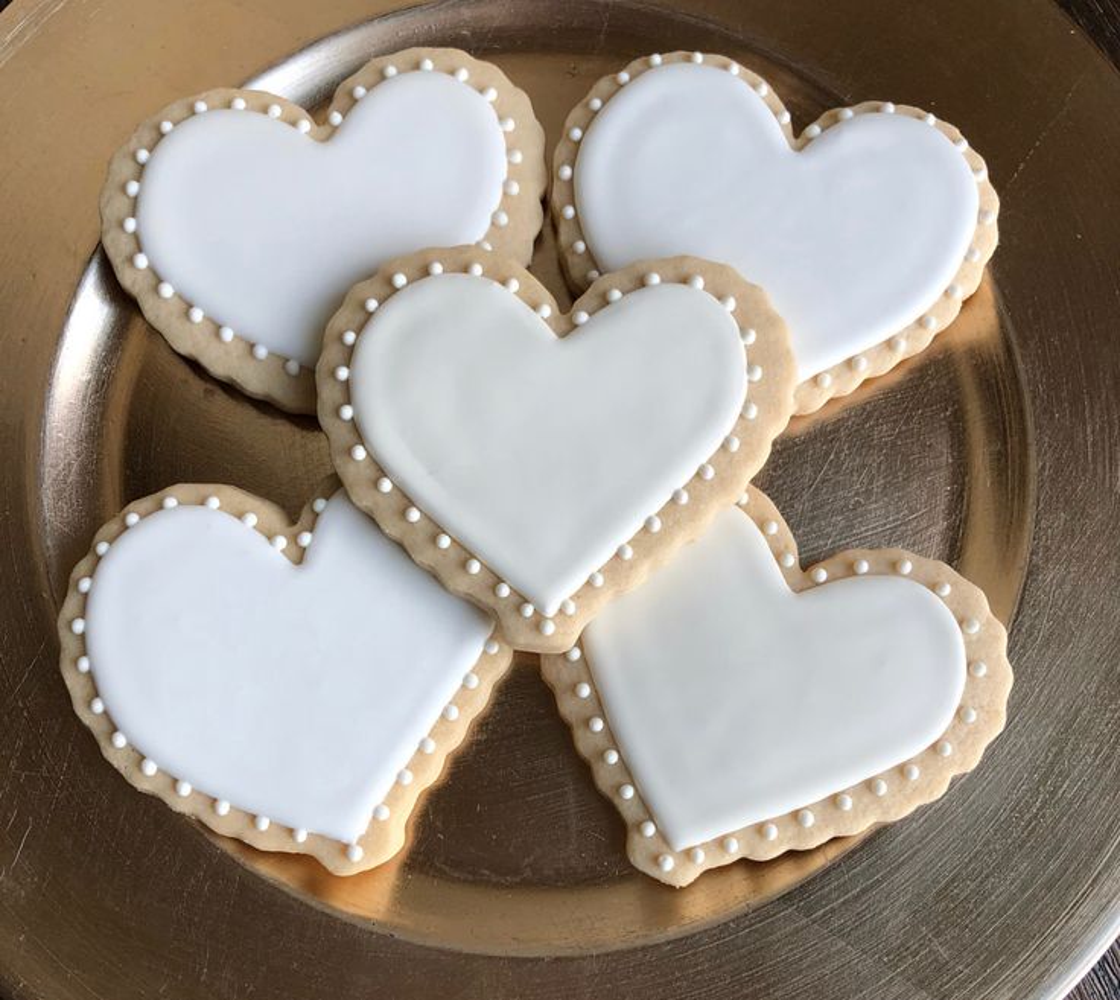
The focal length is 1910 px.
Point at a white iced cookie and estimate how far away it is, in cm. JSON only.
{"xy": [551, 422], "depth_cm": 37.3}
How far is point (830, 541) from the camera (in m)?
0.40
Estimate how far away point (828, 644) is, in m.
0.38
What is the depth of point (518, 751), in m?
0.39
